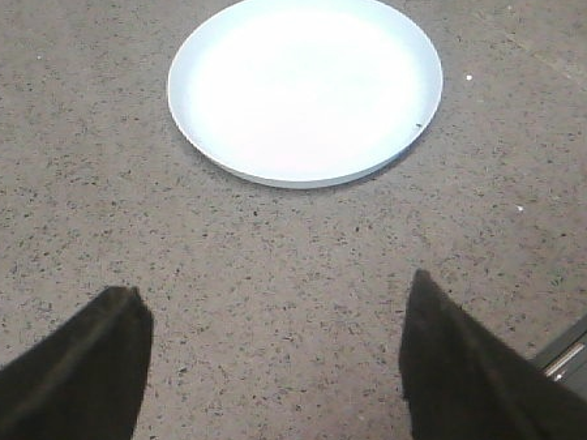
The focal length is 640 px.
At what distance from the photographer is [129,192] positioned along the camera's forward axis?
39.8 centimetres

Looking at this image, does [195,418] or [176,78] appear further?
[176,78]

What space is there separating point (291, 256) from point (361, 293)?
0.045 m

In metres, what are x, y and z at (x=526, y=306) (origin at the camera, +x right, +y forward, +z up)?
(0.122, 0.343, -0.045)

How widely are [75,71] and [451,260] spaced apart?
0.302 meters

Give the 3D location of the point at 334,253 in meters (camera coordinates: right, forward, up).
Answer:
(0.023, 0.367, -0.019)

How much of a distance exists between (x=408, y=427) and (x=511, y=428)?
0.240 m

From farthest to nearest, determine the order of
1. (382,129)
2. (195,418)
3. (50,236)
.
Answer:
(382,129) → (50,236) → (195,418)

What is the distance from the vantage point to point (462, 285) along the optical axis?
13.85 inches

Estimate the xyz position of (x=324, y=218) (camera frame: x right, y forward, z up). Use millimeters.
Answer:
(18, 381, 1)

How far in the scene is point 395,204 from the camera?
0.384 meters

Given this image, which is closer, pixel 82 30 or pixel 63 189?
pixel 63 189

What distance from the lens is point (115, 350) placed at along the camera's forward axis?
10.2cm

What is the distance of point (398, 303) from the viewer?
34.7 cm

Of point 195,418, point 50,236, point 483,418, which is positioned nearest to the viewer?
point 483,418

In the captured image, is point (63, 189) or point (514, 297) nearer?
point (514, 297)

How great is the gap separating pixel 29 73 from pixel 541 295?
379mm

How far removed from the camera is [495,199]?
38.3 centimetres

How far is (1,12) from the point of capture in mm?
513

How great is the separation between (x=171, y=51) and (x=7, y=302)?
8.58 inches

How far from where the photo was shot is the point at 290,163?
0.399 meters

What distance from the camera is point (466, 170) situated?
39.6cm

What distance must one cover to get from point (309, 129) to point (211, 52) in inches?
4.04
